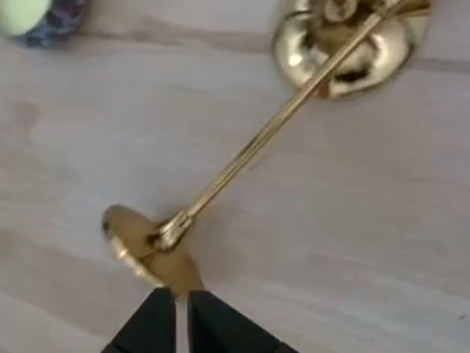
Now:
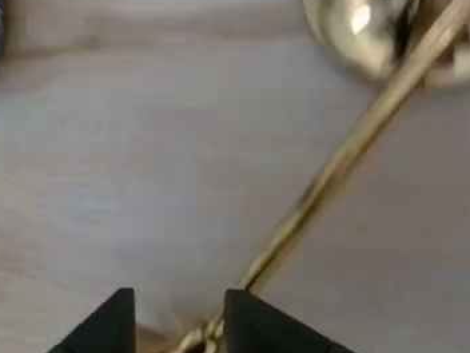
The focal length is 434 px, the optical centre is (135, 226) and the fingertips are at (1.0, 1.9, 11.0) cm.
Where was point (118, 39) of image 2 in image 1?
[158, 37]
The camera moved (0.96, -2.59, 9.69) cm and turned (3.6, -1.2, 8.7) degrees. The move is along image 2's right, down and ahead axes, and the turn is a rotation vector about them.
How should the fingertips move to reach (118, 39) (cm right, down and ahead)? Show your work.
In image 1: (158, 37)
Lens distortion: small
Without the rotation = (158, 37) rotated by (-3.6, 1.2, -8.7) degrees = (140, 66)
Parallax in y = 66 - 39 = 27 px
Pixels from centre = 66 - 226 = -160 px
Depth = (focal length × move down - pixels from centre × move ahead) / parallax = (434 × (-2.59) - (-160) × 9.69) / 27 = (-1124.06 - (-1550.4)) / 27 = 426.34 / 27 = 15.8 cm
Right of the camera = (x - centre x) × depth / focal length = (118 - 135) × 15.8 / 434 = -0.6 cm
Down from the camera = (y - centre y) × depth / focal length = (39 - 226) × 15.8 / 434 = -6.8 cm
Offset = (right, down, depth) - fingertips = (-0.6, -6.8, 15.8) - (1.0, 1.9, 11.0) = (-1.6, -8.7, 4.8) cm
Would closing now pinch that exact spot? no
